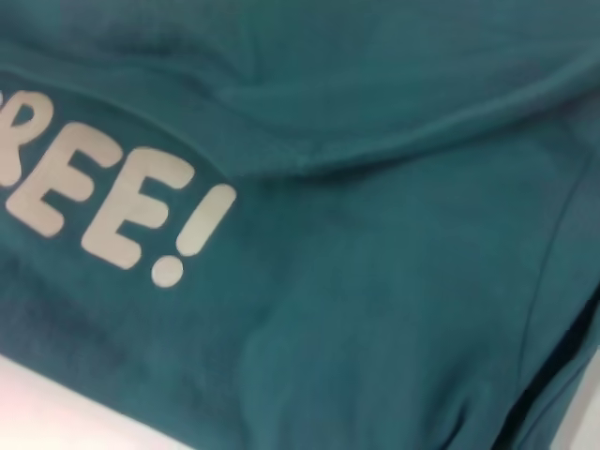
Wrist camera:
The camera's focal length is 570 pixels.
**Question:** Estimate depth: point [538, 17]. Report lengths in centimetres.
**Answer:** The camera is 24.5 cm from point [538, 17].

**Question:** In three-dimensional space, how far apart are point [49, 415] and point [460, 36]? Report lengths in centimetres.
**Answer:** I'd say 23.2 cm.

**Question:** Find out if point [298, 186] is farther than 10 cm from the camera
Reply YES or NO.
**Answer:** YES.

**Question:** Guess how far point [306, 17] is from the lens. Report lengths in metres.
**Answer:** It's roughly 0.264 m from the lens.

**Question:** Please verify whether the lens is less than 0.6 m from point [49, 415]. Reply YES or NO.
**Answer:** YES.

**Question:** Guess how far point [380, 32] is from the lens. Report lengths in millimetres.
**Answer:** Roughly 256 mm.

